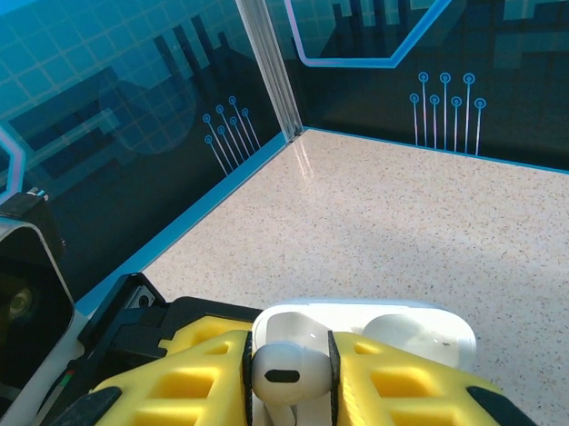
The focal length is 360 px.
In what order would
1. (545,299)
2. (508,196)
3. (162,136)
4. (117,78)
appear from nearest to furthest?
(545,299) → (508,196) → (117,78) → (162,136)

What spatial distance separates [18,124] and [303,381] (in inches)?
24.30

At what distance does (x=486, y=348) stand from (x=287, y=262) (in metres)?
0.283

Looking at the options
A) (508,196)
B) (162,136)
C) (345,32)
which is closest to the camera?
(508,196)

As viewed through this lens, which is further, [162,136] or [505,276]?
[162,136]

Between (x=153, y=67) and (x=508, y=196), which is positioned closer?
(x=508, y=196)

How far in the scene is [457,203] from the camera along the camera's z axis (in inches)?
20.86

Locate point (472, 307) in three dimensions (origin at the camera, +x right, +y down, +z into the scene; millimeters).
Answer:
(217, 109, 406)

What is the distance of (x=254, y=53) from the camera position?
768mm

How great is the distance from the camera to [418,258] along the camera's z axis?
47.9cm

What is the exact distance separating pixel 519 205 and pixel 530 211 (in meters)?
0.016

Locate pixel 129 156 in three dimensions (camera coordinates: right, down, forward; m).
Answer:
(-0.283, -0.103, 0.650)

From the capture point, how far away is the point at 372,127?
74.3 cm

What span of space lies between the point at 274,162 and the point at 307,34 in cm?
26.0

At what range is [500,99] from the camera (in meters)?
0.533

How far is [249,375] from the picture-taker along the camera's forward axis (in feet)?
0.267

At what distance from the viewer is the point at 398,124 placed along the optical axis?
691 mm

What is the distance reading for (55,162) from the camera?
569 millimetres

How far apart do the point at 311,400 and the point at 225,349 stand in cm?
2.7

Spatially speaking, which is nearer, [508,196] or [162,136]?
[508,196]

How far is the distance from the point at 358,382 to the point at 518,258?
0.463 m

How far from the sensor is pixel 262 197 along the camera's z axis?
694 millimetres

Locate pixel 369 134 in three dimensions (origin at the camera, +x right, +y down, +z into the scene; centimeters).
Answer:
(18.1, -16.7, 76.0)
